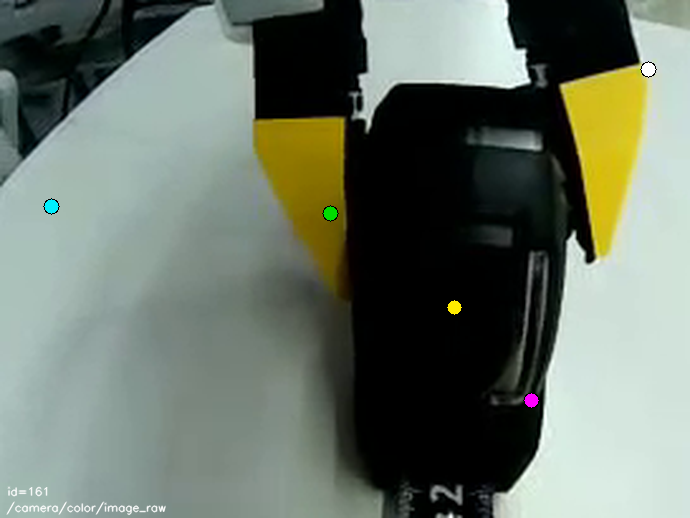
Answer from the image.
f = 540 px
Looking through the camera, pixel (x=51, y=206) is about 25.3 centimetres away.
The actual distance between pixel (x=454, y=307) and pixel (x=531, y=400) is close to 3.1 centimetres.
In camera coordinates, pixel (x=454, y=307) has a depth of 10.5 centimetres.
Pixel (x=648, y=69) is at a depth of 33.6 centimetres.
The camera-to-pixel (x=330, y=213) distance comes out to 12.4 centimetres.
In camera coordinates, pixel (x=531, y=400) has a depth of 11.2 centimetres.
